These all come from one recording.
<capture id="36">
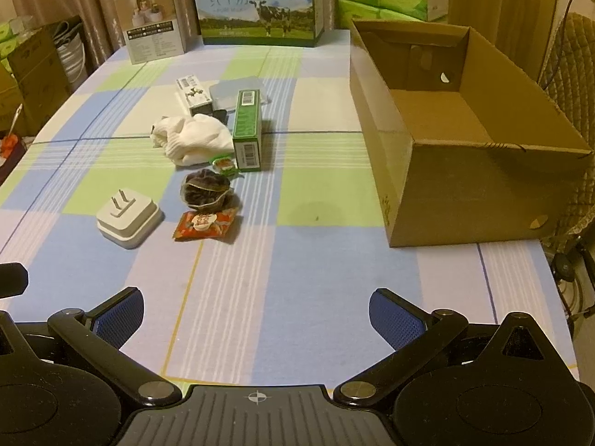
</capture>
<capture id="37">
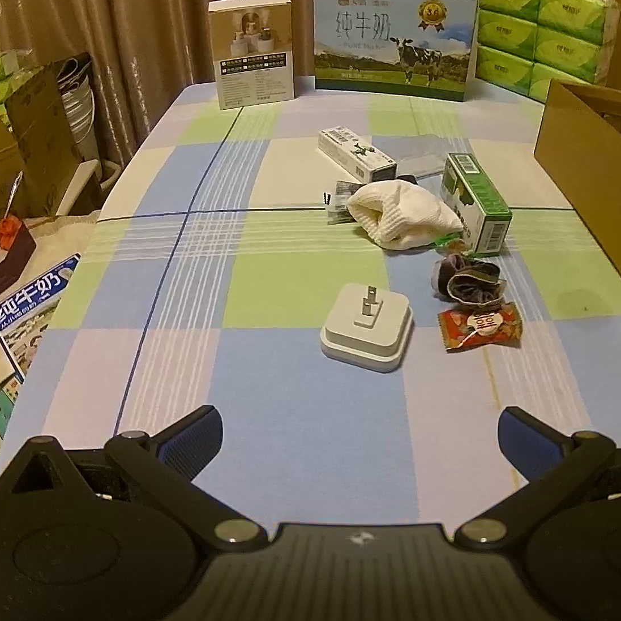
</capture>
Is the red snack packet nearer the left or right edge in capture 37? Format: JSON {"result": "right"}
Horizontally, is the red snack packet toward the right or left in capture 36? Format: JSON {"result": "left"}
